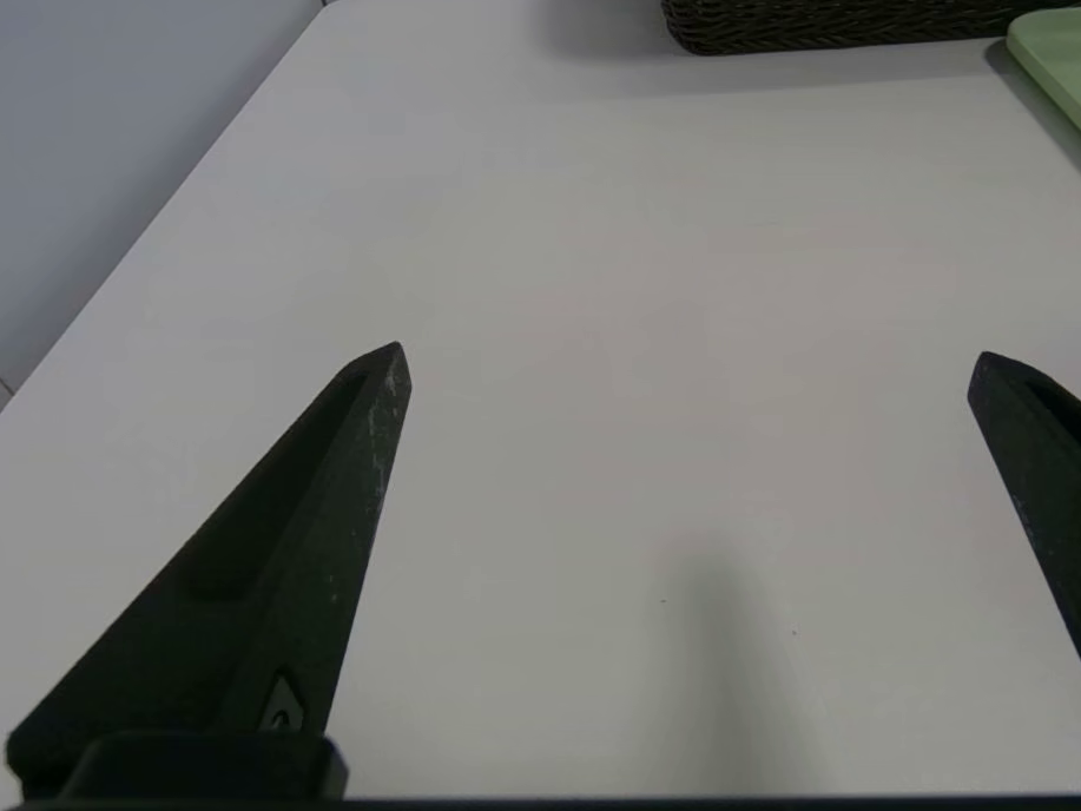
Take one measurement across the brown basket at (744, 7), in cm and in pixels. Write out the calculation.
Real span ≈ 21.5 cm
Edge pixels: (663, 8), (1048, 8)
Apparent span = 1048 - 663 = 385 px
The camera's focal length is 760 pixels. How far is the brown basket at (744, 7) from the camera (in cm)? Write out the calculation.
Distance from the camera = focal length * real span / apparent span = 760 * 21.5 / 385 = 42.4 cm
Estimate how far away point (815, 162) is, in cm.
34.6
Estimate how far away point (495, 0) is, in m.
0.535
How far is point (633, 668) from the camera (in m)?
0.183
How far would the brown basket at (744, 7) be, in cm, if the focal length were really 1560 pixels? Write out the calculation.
Distance from the camera = focal length * real span / apparent span = 1560 * 21.5 / 385 = 87.1 cm
